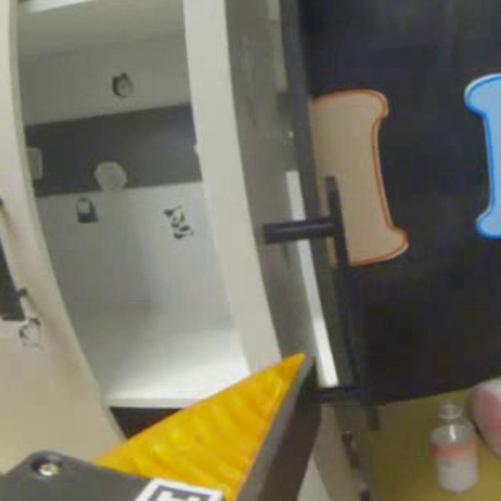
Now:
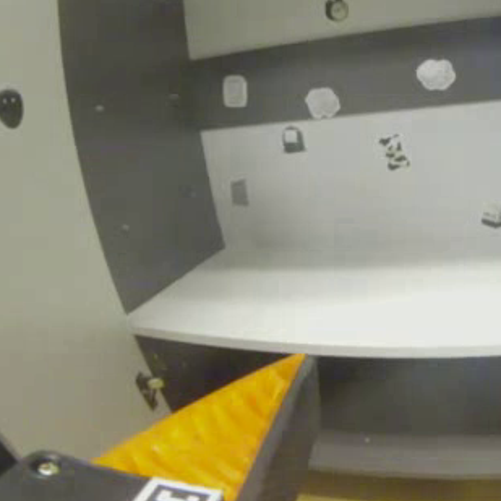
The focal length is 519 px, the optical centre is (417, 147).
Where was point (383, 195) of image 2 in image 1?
[170, 263]
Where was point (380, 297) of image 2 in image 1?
[173, 362]
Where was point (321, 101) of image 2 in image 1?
[109, 174]
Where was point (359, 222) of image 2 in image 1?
[153, 290]
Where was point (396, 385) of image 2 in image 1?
hidden
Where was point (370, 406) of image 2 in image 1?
hidden
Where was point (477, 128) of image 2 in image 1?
hidden
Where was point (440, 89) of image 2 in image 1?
hidden
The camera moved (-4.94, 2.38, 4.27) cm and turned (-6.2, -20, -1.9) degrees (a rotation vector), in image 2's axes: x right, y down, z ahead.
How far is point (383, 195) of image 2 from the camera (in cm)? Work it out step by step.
In image 1: (170, 263)
Lens distortion: too large to triangulate
Depth ≈ 65.0 cm
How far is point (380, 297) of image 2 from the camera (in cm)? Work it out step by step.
In image 1: (173, 362)
Lens distortion: too large to triangulate
Depth ≈ 51.6 cm
